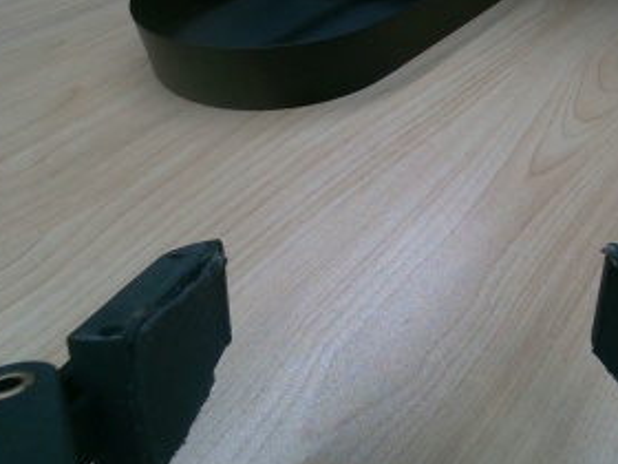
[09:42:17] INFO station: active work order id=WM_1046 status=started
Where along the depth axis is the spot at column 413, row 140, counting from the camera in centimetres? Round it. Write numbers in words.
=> Twenty-one centimetres.
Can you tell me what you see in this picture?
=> I see a light wood-grain surface with a dark, shallow, rounded container at the top and the dark fingers of my gripper at the left and right edges.
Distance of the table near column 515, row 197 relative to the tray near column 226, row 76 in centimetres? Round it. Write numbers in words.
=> Fourteen centimetres.
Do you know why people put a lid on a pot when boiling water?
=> A lid keeps the heat in, so the water boils faster.
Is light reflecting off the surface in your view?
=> Yes, there is a soft, pale glare on the wood-grain surface.
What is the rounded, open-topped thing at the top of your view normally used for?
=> It is normally used for holding or carrying small items.
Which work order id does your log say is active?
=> WM_1046
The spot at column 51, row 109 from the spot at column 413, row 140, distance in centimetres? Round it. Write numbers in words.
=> Nineteen centimetres.
